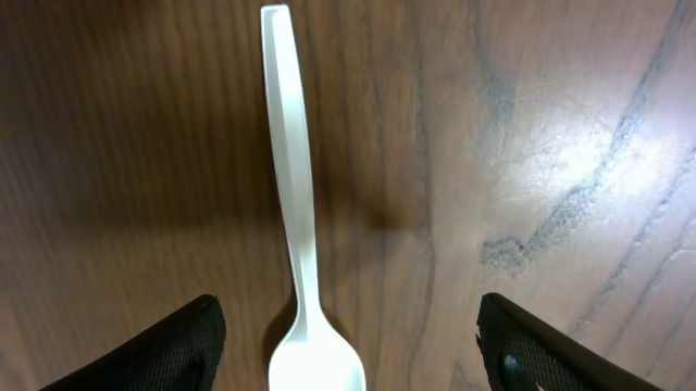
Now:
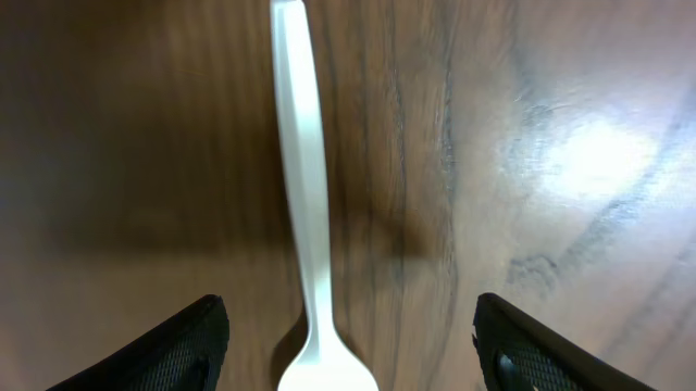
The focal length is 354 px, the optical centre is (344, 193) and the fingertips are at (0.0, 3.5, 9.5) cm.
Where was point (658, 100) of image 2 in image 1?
[608, 95]
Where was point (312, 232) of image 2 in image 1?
[299, 221]
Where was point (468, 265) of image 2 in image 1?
[443, 247]
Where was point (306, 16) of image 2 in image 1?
[291, 22]
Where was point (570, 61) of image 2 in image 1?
[528, 60]
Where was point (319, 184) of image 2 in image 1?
[305, 177]
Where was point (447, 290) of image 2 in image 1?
[425, 271]
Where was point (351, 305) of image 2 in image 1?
[337, 285]
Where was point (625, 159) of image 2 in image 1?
[581, 148]
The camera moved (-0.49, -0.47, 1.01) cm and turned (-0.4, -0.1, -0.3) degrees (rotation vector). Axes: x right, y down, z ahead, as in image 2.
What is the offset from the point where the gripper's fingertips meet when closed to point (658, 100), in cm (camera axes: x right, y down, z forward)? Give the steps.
Same point in image 1: (608, 95)
Lens distortion: small
Without the rotation = (608, 95) rotated by (0.4, 0.1, 0.3) degrees = (610, 94)
Shift in x = 610 - 658 = -48 px
Pixels from centre = 610 - 344 = 266 px
Depth = (focal length × move right - pixels from centre × move ahead) / shift = (354 × (-0.49) - 266 × 1.01) / (-48) = (-173.46 - 268.66) / (-48) = -442.12 / (-48) = 9.2 cm
Right of the camera ≈ 8.3 cm
Down from the camera ≈ -2.5 cm
Offset = (right, down, depth) - fingertips = (8.3, -2.5, 9.2) - (0.0, 3.5, 9.5) = (8.3, -6.0, -0.3) cm
Is that point where the fingertips would close? no
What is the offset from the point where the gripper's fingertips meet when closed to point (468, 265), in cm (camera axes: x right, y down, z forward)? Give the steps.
Same point in image 1: (443, 247)
Lens distortion: small
Without the rotation = (443, 247) rotated by (0.4, 0.1, 0.3) degrees = (443, 245)
Shift in x = 443 - 468 = -25 px
Pixels from centre = 443 - 344 = 99 px
Depth = (focal length × move right - pixels from centre × move ahead) / shift = (354 × (-0.49) - 99 × 1.01) / (-25) = (-173.46 - 99.99) / (-25) = -273.45 / (-25) = 10.9 cm
Right of the camera = (x - centre x) × depth / focal length = (468 - 344) × 10.9 / 354 = 3.8 cm
Down from the camera = (y - centre y) × depth / focal length = (265 - 193) × 10.9 / 354 = 2.2 cm
Offset = (right, down, depth) - fingertips = (3.8, 2.2, 10.9) - (0.0, 3.5, 9.5) = (3.8, -1.3, 1.4) cm
Is that point where the fingertips would close? no
